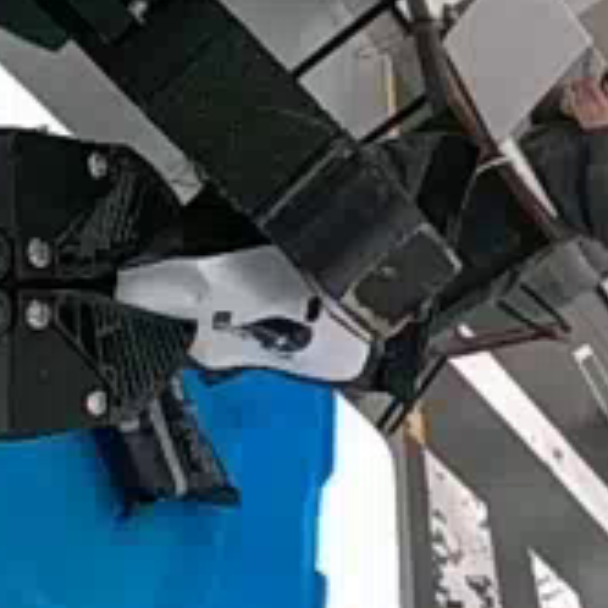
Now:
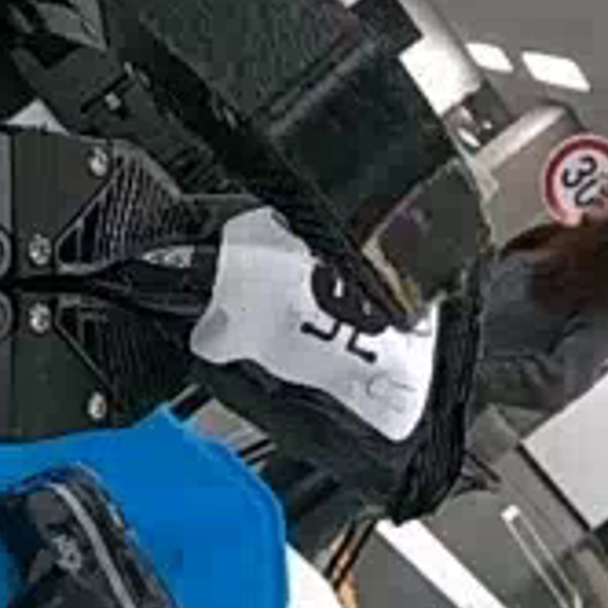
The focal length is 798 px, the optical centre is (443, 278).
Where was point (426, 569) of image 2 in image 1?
[492, 399]
